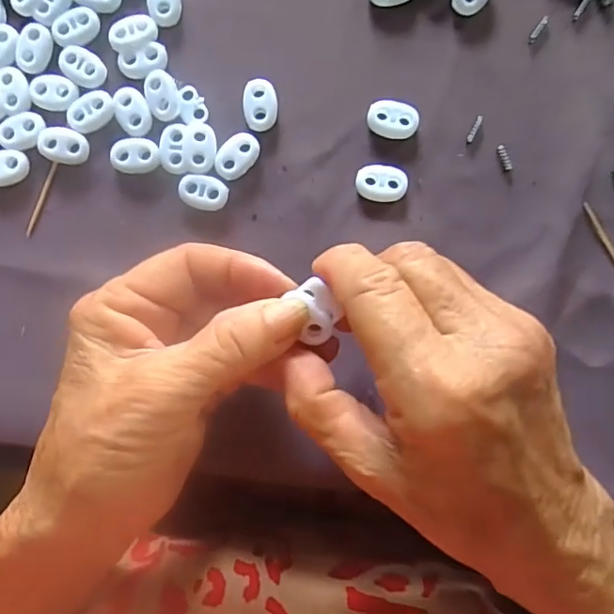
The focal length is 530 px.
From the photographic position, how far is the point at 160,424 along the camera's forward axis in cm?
16.3

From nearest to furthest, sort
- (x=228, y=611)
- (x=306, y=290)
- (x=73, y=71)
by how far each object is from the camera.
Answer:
(x=306, y=290), (x=228, y=611), (x=73, y=71)

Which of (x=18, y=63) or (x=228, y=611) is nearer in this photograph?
(x=228, y=611)

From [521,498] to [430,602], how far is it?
0.109m

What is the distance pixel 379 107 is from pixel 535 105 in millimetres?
69

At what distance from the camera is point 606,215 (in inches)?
9.53

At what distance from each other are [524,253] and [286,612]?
0.622 ft

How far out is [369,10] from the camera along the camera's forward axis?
242mm

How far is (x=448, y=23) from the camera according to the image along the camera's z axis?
243 millimetres

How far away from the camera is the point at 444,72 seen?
24.1 centimetres

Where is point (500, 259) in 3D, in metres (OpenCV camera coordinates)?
(0.087, -0.021, 0.242)

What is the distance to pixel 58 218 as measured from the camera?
0.243m

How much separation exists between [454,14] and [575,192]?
0.318 feet

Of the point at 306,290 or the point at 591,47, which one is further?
the point at 591,47

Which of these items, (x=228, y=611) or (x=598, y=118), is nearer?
(x=228, y=611)

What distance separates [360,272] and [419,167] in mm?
97

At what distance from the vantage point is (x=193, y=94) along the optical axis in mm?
240

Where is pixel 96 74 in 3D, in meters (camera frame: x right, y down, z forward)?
(-0.097, -0.107, 0.236)

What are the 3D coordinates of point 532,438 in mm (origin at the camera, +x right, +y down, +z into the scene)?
(65, 38, 157)

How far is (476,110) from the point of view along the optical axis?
241 mm

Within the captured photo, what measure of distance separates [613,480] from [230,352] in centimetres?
18.4

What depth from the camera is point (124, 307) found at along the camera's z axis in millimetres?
187

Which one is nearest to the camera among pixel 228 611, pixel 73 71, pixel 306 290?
pixel 306 290
